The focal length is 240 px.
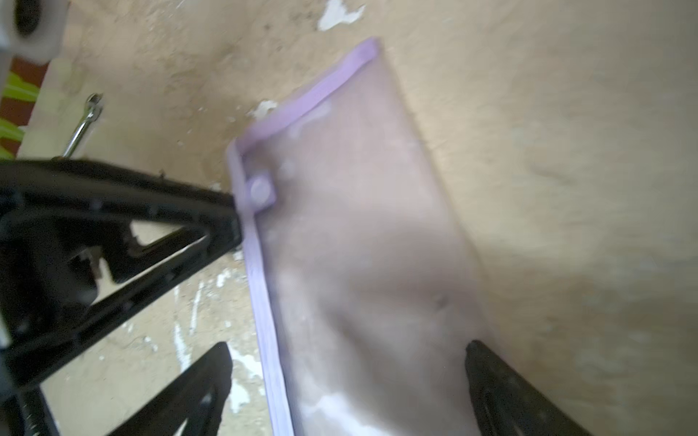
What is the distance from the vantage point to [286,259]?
13.8 centimetres

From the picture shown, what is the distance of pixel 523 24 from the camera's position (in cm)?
10.3

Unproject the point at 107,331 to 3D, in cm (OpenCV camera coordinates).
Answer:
(-8.4, 3.7, 8.5)

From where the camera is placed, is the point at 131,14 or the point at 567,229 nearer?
the point at 567,229

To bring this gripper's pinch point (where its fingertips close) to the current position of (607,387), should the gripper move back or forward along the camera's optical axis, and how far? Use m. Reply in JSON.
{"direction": "back", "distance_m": 0.017}

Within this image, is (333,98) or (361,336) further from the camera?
(333,98)

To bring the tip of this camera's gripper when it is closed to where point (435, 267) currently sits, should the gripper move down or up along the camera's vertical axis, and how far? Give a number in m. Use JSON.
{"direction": "up", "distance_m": 0.031}

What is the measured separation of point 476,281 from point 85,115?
16.74 inches

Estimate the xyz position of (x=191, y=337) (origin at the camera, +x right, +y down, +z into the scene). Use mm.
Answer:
(-104, 75, 163)

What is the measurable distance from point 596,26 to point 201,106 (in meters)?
0.23

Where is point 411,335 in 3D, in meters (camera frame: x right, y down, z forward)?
(0.027, 0.047, 0.105)

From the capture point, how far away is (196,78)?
0.658 feet

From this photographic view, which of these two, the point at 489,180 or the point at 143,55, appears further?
the point at 143,55

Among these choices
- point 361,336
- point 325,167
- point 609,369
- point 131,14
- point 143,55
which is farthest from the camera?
point 131,14

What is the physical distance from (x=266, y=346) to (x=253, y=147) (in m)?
0.11

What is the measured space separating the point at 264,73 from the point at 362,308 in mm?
155

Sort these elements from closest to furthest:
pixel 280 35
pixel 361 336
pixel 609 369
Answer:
pixel 609 369, pixel 361 336, pixel 280 35

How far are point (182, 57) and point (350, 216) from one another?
0.707ft

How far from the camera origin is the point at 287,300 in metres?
0.13

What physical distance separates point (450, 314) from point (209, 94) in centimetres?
21.6

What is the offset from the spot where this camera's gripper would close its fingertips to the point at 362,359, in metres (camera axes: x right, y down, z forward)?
(0.007, 0.010, 0.017)

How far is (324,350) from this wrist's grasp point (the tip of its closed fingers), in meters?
0.03

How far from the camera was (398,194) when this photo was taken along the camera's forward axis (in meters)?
0.12

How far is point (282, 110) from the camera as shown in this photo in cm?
15.5

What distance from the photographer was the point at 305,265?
0.13 m

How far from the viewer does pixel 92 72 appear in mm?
299

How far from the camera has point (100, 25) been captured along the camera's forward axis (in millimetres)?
308
